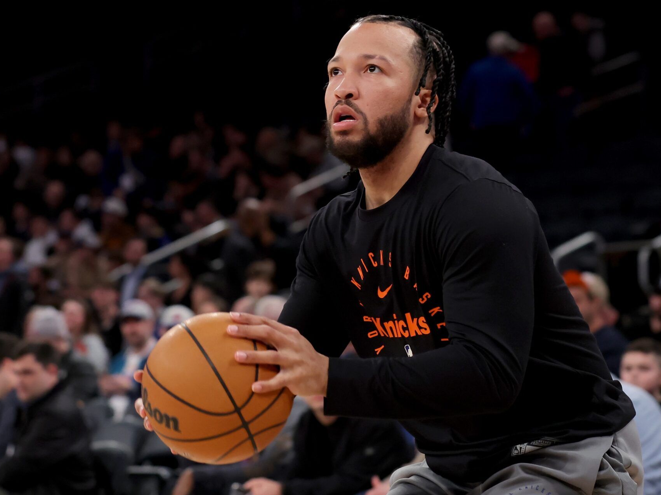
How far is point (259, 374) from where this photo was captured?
4.41 m

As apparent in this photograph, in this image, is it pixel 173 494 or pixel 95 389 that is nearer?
pixel 173 494

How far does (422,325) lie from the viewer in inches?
189

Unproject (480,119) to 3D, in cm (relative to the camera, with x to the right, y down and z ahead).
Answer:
(145, -123, 1862)

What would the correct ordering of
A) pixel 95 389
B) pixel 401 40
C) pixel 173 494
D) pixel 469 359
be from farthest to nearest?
1. pixel 95 389
2. pixel 173 494
3. pixel 401 40
4. pixel 469 359

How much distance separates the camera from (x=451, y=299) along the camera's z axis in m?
4.35

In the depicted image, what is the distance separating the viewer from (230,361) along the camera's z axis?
4404 millimetres

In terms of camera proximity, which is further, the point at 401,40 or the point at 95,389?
the point at 95,389

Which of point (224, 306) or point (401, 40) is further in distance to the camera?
point (224, 306)

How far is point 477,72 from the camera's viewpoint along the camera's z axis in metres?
18.9

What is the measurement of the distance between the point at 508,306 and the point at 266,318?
572 mm

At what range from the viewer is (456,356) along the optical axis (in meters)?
4.16

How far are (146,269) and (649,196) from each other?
572cm

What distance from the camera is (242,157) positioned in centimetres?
2543

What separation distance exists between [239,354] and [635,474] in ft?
4.23

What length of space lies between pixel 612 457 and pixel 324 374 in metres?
0.94

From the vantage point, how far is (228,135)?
27.1 meters

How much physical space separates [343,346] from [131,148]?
2264cm

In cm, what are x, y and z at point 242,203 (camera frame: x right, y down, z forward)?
(-88, -44, 1935)

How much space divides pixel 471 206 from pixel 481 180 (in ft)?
0.50

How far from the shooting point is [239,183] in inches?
895

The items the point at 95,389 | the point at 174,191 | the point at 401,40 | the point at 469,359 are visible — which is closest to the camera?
the point at 469,359

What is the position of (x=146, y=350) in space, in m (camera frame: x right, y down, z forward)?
(-1.55, 0.88, 16.34)
